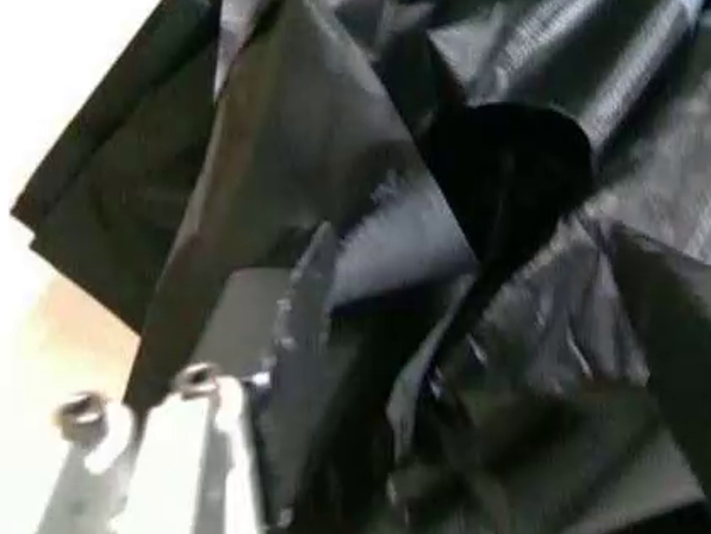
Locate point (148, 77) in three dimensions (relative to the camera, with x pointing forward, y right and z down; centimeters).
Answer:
(23.8, -8.5, -5.9)

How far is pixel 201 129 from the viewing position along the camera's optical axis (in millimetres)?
235

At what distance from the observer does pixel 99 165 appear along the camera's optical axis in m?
0.25

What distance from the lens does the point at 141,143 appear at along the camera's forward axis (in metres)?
0.24

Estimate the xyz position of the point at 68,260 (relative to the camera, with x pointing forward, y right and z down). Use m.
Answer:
(0.264, -0.129, -0.002)

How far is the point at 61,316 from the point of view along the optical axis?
1.070 ft

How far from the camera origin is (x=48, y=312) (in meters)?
0.33

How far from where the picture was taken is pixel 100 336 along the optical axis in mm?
322

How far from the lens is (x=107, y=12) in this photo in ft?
1.00

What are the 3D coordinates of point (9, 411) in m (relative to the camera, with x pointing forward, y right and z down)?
(0.334, -0.195, 0.061)

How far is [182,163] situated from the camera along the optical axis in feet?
0.79

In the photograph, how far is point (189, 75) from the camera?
235 millimetres
